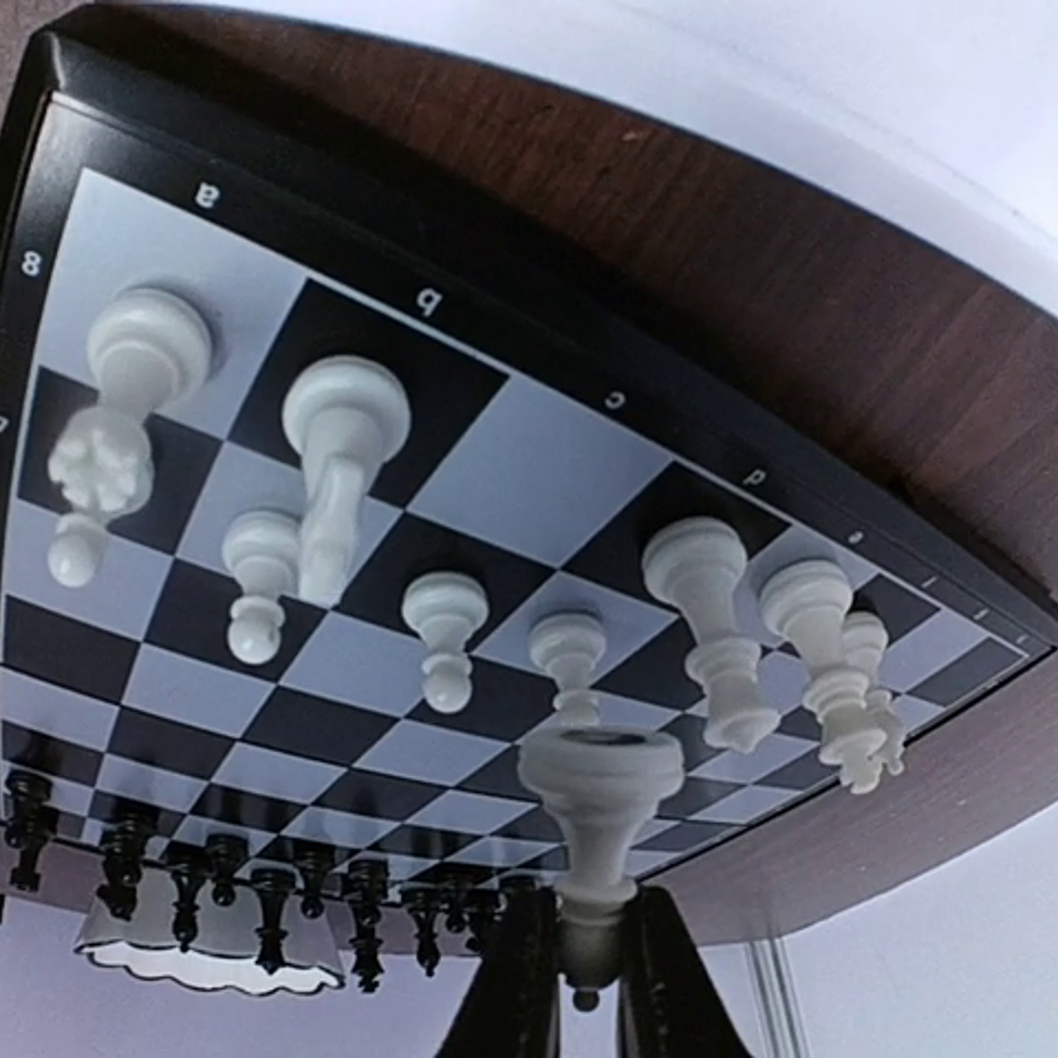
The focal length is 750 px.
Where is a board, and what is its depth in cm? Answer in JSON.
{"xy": [571, 430], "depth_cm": 11.2}
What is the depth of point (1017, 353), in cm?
13.3
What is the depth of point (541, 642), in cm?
14.6
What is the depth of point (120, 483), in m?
0.073
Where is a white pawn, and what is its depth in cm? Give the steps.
Pixel: (444, 605)
Opposite edges: (425, 700), (452, 575)
Apparent size = √((452 − 425)² + (700 − 575)²) = 128 px
Physical size ≈ 2.3 cm
Distance = focal length × physical size / apparent size = 750 × 2.3 / 128 = 13.5 cm
